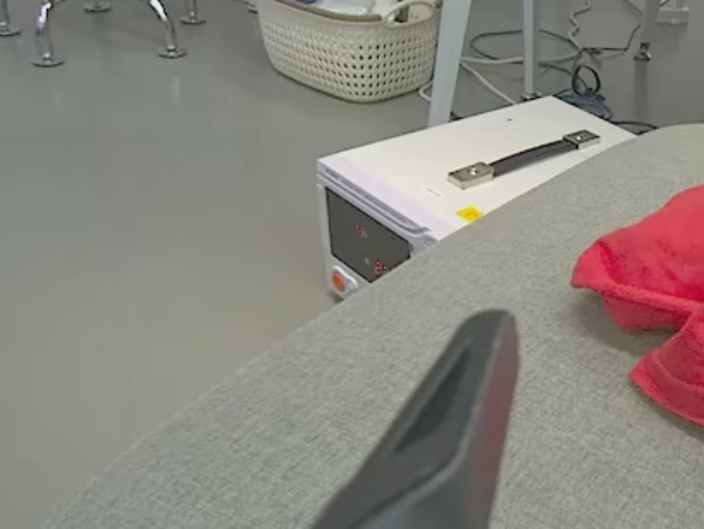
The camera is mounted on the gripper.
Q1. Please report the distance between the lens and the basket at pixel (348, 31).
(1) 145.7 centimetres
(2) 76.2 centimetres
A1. 1

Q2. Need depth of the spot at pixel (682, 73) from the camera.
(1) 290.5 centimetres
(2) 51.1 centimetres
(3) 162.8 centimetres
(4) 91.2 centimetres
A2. 3

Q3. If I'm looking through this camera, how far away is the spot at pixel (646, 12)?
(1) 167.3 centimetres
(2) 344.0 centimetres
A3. 1

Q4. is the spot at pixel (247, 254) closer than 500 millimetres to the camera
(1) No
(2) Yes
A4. 1

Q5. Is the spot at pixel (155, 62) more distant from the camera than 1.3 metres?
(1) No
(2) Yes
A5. 2

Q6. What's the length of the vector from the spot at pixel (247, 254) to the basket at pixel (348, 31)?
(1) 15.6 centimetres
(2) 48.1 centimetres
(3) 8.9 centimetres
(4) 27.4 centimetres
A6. 2

